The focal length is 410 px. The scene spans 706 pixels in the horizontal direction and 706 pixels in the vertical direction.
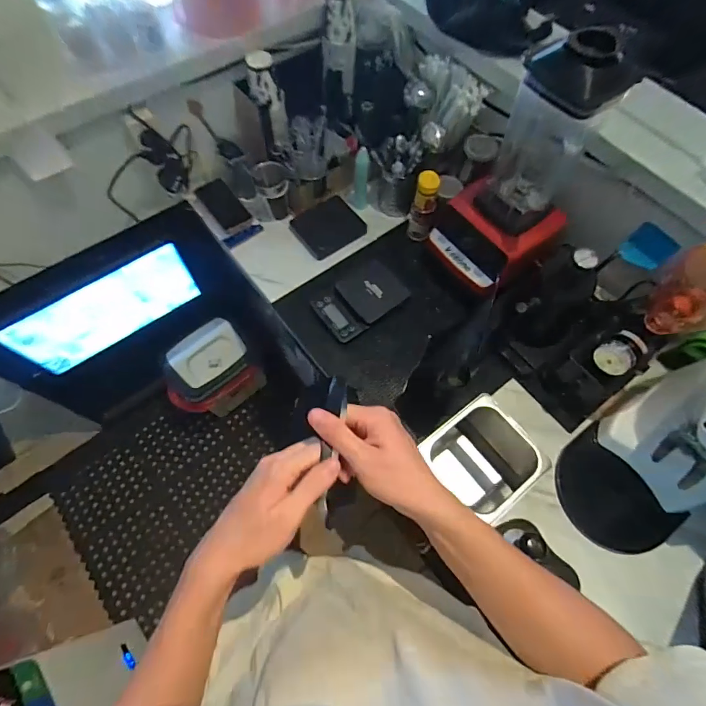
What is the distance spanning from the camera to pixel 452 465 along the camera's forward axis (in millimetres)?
748

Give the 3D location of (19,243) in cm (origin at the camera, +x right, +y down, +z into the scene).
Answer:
(-69.5, -22.8, 84.7)

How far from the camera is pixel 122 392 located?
1.549 meters

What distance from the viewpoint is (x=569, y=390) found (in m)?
0.783

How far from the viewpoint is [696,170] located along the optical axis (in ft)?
2.118

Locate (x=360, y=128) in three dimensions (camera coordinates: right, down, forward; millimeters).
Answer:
(18, -520, 943)

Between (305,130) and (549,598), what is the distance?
0.902 m

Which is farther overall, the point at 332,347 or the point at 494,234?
the point at 332,347

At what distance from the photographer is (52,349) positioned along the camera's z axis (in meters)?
1.058

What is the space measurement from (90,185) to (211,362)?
577 mm

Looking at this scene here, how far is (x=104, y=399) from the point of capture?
4.997 feet

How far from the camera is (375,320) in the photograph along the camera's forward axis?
861mm

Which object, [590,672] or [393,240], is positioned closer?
[590,672]

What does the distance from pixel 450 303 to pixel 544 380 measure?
240 millimetres

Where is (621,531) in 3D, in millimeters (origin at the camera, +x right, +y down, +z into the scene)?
(507, 337, 767)

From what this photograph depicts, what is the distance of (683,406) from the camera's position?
0.663m

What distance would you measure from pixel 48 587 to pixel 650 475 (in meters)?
1.694

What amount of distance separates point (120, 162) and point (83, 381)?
0.957 metres

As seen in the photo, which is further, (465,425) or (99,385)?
(99,385)

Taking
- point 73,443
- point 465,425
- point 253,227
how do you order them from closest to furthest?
point 465,425
point 253,227
point 73,443

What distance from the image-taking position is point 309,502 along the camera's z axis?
1.208ft

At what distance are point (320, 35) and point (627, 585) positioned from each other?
1230 mm

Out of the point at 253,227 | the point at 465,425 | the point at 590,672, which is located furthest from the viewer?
the point at 253,227
